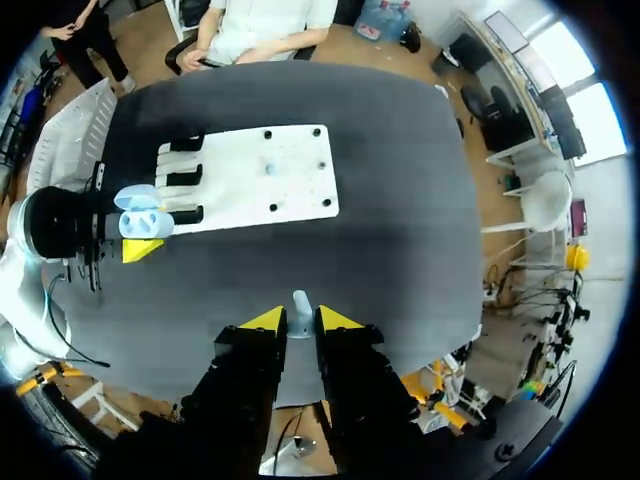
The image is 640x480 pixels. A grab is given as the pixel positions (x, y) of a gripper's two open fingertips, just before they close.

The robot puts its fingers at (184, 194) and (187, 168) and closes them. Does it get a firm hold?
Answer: Yes

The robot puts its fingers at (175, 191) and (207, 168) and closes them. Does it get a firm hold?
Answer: No

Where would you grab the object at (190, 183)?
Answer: [[188, 168], [188, 194]]

